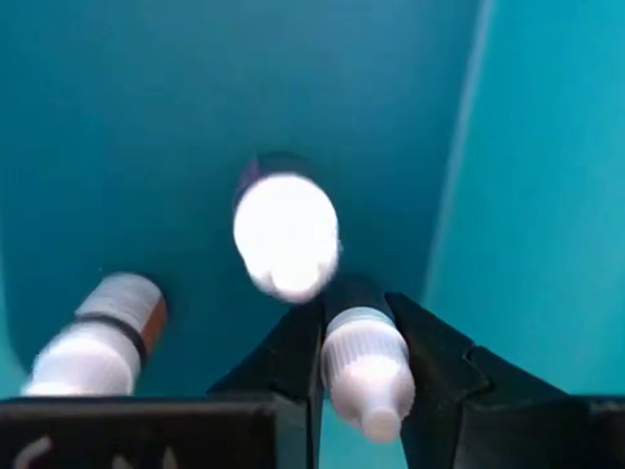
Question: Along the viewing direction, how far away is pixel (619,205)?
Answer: 11.2 centimetres

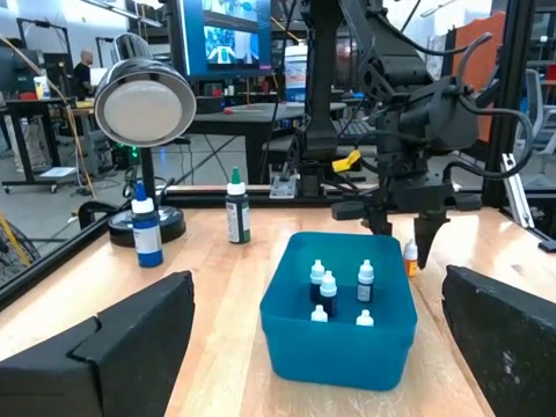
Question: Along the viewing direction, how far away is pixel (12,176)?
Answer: 370.8 centimetres

